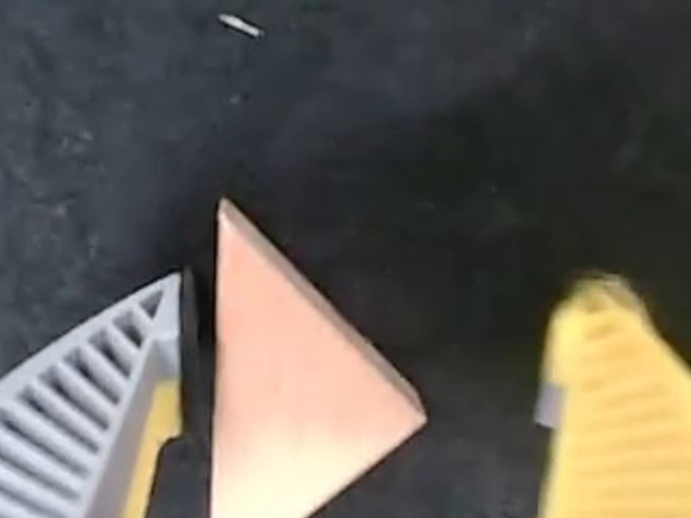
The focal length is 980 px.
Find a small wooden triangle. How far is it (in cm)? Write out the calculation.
Pixel: (296, 398)
Opposite edges: (215, 394), (420, 401)
Apparent size = sqrt((420 - 215)^2 + (401 - 394)^2) = 205 px
Physical size: about 2.4 cm
Distance from the camera = focal length * physical size / apparent size = 980 * 2.4 / 205 = 11.5 cm
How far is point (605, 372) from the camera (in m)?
0.100
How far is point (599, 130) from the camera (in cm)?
10.8
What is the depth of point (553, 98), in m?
0.107
